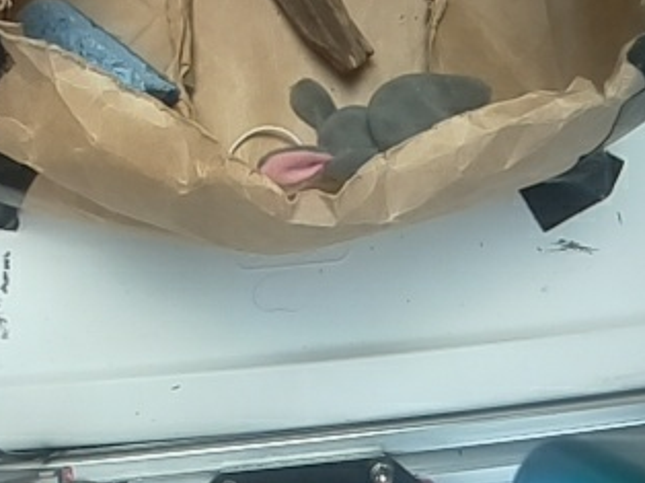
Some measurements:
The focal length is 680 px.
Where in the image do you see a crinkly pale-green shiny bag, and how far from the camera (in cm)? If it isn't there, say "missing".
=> missing
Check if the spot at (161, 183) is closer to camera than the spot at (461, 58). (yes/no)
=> yes
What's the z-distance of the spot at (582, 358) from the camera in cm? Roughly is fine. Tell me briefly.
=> Close to 29 cm.
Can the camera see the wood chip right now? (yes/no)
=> yes
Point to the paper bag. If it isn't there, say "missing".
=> (126, 155)
